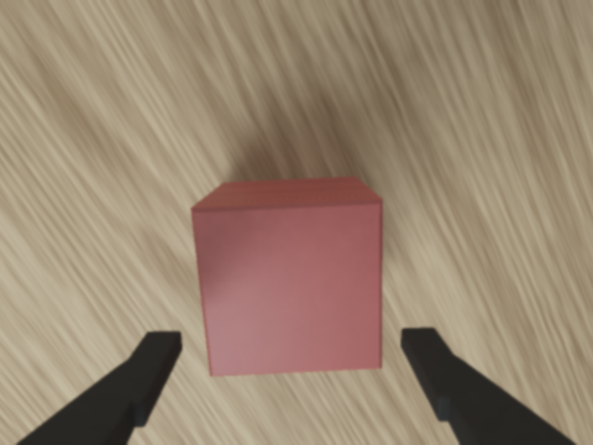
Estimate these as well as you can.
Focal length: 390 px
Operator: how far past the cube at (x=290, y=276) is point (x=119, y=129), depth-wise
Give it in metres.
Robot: 0.049 meters
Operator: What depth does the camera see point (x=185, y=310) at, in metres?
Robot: 0.200 meters
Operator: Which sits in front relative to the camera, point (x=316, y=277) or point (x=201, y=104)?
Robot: point (x=316, y=277)
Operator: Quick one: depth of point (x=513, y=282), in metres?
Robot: 0.197 meters
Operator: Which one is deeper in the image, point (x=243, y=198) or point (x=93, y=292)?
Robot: point (x=93, y=292)
